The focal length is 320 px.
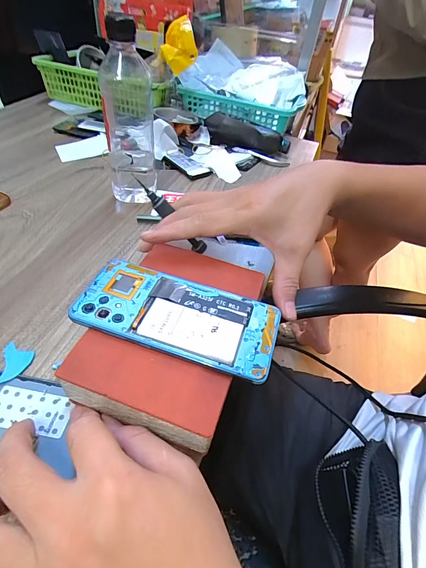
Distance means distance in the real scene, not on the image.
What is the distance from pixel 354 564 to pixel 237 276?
0.251 metres

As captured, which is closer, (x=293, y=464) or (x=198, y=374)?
(x=198, y=374)

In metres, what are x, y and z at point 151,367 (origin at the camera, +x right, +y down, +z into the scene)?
(-0.044, 0.060, 0.228)

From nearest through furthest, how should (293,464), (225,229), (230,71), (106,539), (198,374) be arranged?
(106,539) < (198,374) < (225,229) < (293,464) < (230,71)

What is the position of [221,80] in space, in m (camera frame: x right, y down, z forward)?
(0.016, -0.400, 0.625)

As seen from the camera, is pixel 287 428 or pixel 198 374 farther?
pixel 287 428

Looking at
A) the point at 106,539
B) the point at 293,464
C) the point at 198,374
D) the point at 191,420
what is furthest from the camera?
the point at 293,464

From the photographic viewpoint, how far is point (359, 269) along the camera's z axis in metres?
0.868

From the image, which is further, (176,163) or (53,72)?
(53,72)

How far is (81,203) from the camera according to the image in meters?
0.425

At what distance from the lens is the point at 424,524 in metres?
0.228

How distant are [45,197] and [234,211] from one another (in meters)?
0.291

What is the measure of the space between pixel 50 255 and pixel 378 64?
65.8cm

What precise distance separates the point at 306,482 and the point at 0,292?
383 millimetres

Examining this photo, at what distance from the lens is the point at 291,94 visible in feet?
1.963

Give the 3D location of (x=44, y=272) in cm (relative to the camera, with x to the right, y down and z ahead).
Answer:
(-17.9, -1.2, 33.7)

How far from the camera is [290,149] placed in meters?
0.574

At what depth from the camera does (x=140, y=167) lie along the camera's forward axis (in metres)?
0.429

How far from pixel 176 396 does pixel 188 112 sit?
0.565 meters

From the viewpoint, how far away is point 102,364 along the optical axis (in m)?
0.226

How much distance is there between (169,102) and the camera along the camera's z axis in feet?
1.939

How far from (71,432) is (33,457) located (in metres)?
0.022

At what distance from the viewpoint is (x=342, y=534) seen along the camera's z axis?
342 millimetres
